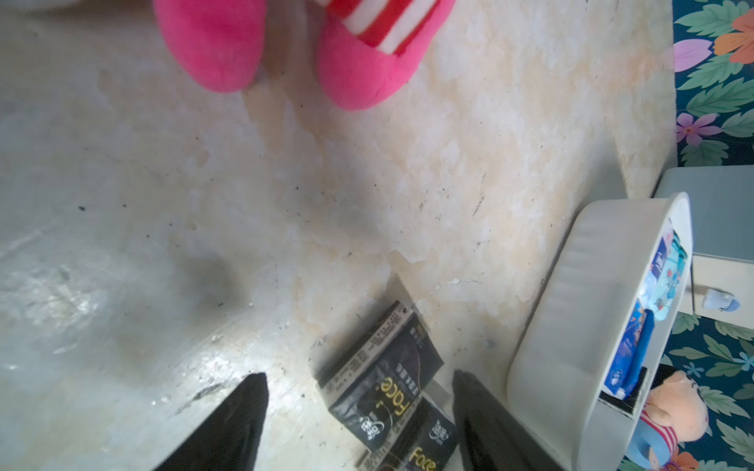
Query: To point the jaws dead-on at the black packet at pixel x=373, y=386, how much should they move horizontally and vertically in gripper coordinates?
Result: Move 0.1 inches to the right and 1.3 inches down.
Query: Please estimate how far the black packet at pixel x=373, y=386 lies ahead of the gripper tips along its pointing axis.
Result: Around 0.9 inches to go.
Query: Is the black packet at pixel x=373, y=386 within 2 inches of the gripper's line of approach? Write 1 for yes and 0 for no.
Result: 1
